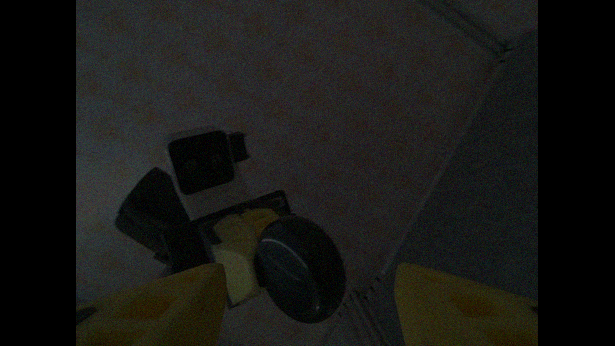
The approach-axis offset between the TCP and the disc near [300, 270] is 2 cm.
